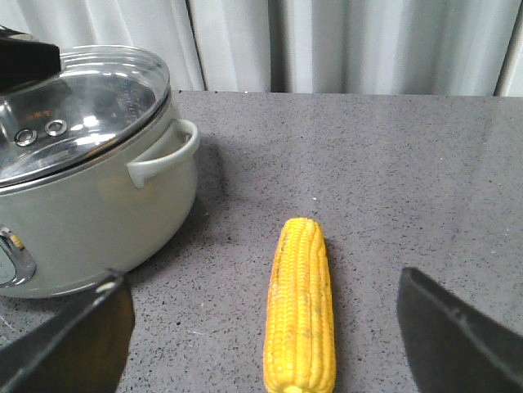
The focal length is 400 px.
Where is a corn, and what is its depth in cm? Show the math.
Position in the image: (301, 307)
Edges: (267, 305), (333, 305)
Size in the image = 333 - 267 = 66 px
True size ~ 4.9 cm
Depth = focal length * true size / size in the image = 400 * 4.9 / 66 = 29.7 cm
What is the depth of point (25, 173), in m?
0.280
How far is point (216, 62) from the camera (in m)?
0.650
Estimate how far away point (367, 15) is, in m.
0.579
